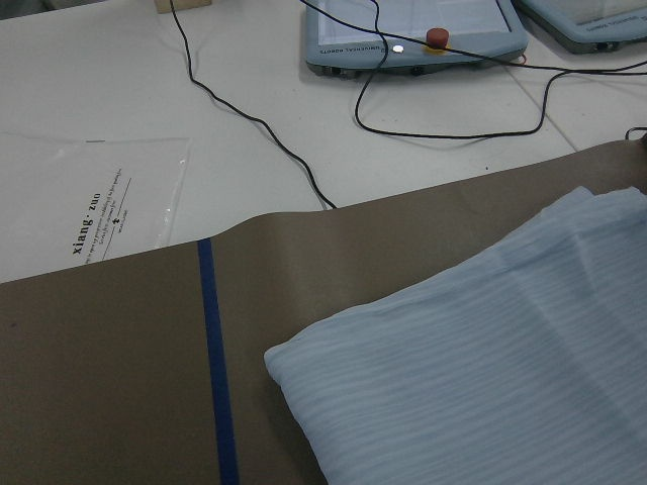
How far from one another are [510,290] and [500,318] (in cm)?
2.1

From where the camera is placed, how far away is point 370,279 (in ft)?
1.063

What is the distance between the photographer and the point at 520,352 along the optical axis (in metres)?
0.285

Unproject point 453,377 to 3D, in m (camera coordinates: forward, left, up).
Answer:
(0.277, -0.076, -0.078)

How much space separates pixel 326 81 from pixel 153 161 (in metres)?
0.254

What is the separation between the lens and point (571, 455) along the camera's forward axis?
0.247m

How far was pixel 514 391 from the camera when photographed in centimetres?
27.2

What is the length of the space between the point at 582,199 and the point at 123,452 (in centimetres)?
33.5

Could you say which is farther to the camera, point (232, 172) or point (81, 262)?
point (232, 172)

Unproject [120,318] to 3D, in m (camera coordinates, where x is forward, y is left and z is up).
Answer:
(0.315, 0.136, -0.049)

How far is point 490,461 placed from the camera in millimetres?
250

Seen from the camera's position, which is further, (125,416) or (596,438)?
(125,416)

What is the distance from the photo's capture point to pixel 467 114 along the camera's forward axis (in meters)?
0.583

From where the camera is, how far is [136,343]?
0.304 metres

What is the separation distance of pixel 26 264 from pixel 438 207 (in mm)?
407

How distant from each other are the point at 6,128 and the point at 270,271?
510 millimetres

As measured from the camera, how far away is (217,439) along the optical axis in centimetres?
26.5

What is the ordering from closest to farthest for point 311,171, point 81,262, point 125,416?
point 125,416 → point 81,262 → point 311,171

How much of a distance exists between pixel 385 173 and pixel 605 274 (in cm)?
26.9

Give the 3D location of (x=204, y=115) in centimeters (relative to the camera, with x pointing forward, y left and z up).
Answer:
(61.4, 15.6, 16.9)

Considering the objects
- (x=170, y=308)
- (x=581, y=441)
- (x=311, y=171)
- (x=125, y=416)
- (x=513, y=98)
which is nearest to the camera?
(x=581, y=441)

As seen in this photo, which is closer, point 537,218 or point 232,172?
point 537,218

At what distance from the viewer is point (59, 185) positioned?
1.780 ft
